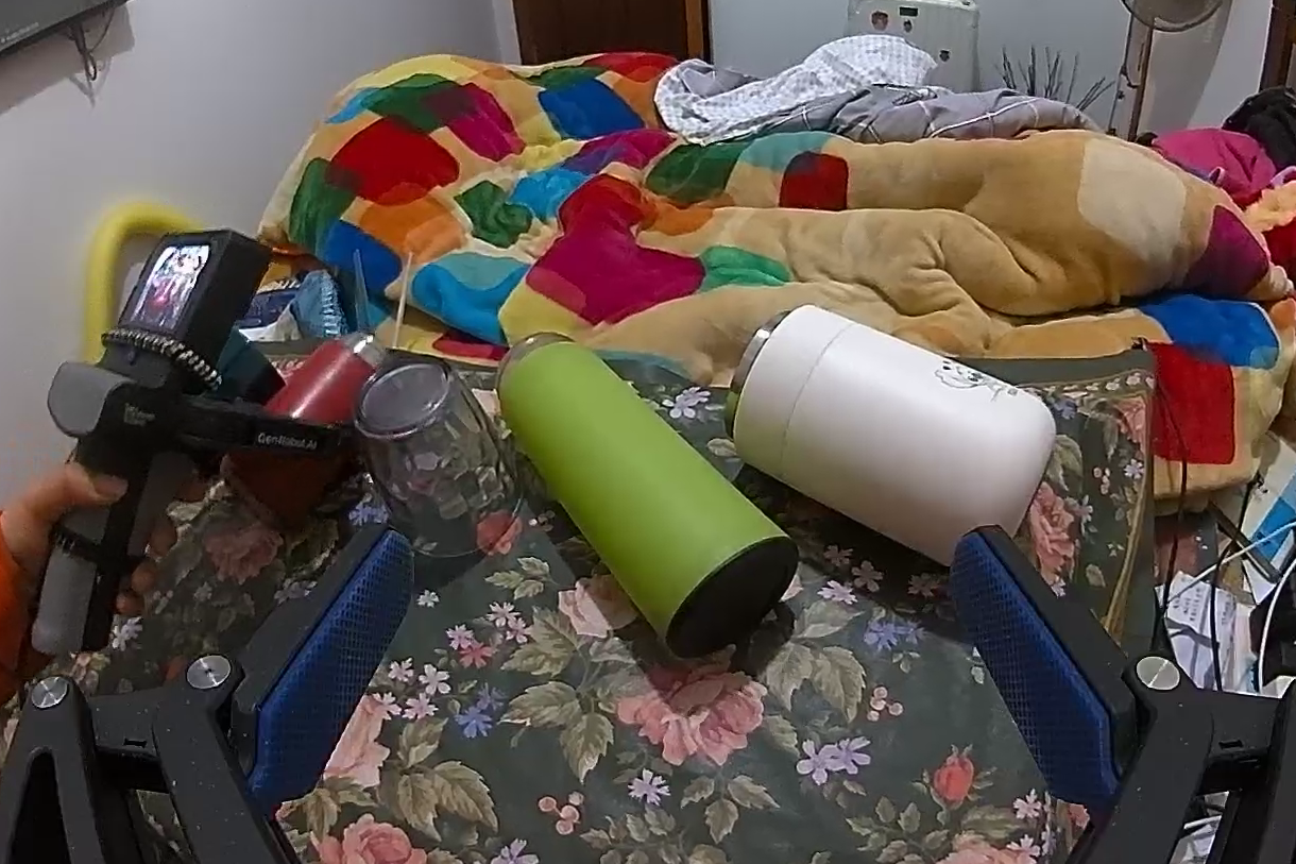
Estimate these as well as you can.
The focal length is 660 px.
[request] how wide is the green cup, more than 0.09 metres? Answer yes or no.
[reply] No
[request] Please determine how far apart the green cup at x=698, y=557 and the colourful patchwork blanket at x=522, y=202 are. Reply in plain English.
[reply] Close to 0.696 metres.
